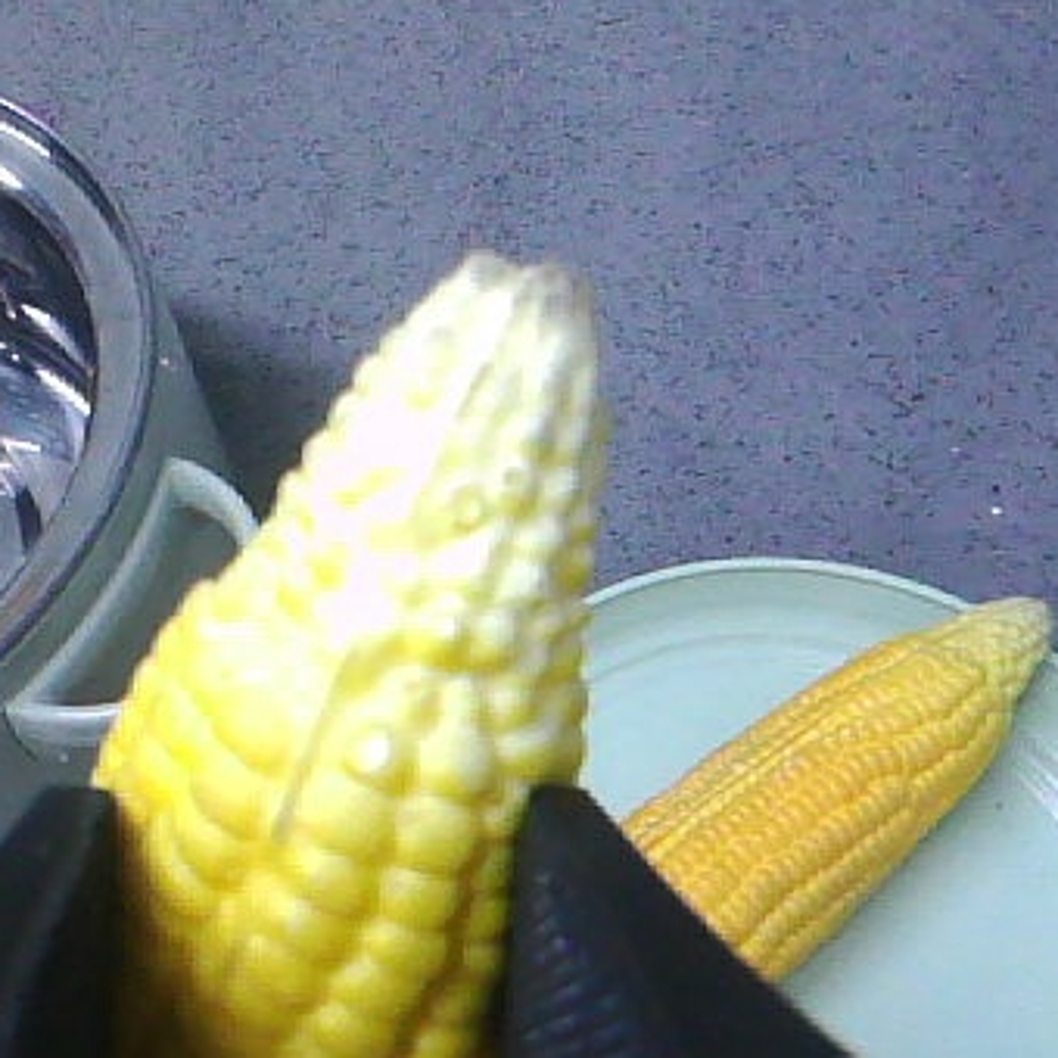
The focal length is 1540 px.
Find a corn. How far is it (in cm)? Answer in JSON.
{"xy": [343, 720], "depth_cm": 11.5}
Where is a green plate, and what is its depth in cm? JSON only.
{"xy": [1043, 978], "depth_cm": 37.8}
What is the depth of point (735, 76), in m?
0.583
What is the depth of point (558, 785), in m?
0.118
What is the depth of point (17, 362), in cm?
46.4
